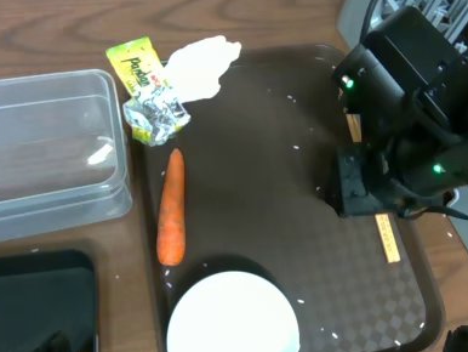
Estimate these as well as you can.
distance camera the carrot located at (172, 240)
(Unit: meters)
0.40 m
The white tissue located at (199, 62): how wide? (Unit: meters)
0.07 m
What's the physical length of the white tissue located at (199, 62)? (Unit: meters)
0.10 m
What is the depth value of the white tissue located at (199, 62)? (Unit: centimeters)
49 cm
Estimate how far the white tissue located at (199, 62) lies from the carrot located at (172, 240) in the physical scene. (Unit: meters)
0.23 m
